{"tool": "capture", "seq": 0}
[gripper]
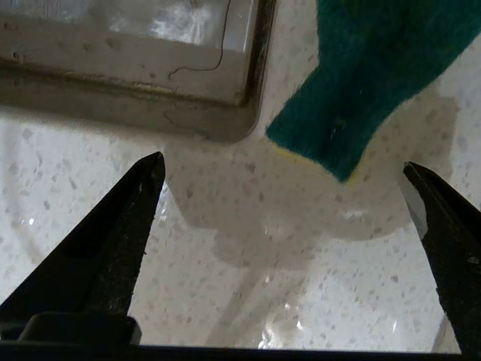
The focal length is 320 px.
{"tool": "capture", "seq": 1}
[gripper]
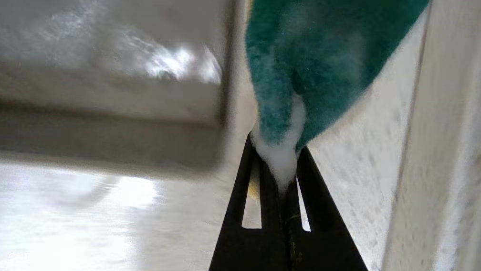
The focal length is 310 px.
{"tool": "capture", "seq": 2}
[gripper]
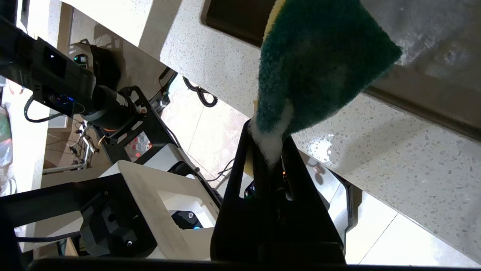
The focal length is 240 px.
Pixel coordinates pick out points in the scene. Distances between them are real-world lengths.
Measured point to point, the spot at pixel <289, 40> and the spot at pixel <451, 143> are 247 millimeters apart.
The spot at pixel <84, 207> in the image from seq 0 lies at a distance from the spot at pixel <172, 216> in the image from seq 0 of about 39 millimeters.
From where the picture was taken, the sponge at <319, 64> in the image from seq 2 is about 89 millimeters away.
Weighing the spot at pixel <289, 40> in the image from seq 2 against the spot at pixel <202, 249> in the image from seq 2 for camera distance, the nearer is the spot at pixel <289, 40> in the image from seq 2.
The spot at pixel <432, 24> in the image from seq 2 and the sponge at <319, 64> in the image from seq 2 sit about 462 millimeters from each other.
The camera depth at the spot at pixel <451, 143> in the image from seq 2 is 237 millimeters.
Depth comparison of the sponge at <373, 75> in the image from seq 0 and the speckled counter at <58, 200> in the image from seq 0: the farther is the speckled counter.
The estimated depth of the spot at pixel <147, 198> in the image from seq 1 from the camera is 181 millimeters.
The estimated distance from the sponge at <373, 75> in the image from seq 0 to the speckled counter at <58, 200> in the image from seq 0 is 140 millimeters.
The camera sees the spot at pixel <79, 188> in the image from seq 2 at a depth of 232 millimeters.
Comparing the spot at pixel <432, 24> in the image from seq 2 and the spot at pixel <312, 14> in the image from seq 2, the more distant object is the spot at pixel <432, 24> in the image from seq 2.
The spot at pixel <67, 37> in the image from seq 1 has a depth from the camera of 175 millimeters.
